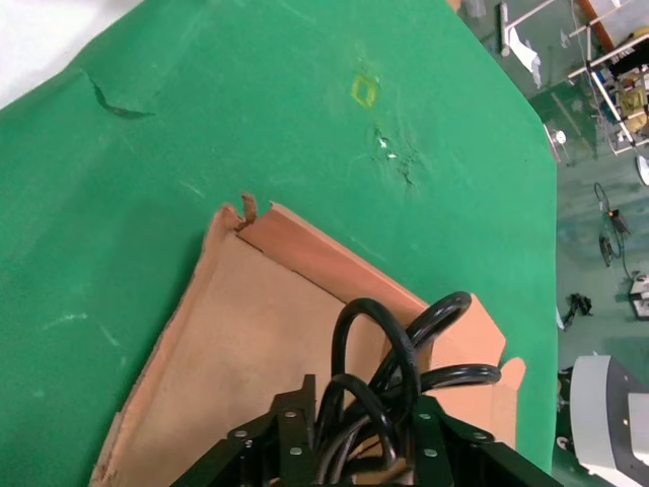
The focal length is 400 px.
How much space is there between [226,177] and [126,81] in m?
0.09

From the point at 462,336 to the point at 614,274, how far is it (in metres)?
3.56

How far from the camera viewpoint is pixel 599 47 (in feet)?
14.42

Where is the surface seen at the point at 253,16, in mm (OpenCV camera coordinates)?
(-67, -209, 359)

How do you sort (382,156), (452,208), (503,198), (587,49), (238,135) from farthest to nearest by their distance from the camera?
(587,49), (503,198), (452,208), (382,156), (238,135)

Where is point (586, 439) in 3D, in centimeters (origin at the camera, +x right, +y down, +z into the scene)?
(119.3, 89.0, 180.2)

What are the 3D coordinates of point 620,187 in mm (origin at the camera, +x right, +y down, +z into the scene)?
(2875, -576, 3849)

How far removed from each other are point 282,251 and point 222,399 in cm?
11.2

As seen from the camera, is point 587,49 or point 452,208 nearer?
point 452,208

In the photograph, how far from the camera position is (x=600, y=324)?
278.5 centimetres

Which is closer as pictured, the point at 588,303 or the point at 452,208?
the point at 452,208

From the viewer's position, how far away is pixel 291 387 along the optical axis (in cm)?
30.0

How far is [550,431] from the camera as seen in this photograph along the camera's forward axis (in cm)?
50.9

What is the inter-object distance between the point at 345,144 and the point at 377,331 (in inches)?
7.32

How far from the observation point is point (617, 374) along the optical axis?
6.362 feet

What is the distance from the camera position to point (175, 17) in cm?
28.2

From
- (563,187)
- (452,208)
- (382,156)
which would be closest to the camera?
(382,156)

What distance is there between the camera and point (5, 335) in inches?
8.08

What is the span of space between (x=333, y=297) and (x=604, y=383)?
207.5 cm

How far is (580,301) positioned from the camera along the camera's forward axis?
2.63m

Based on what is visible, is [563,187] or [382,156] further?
[563,187]

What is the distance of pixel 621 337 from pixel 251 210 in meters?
3.57

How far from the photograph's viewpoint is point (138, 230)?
258 mm
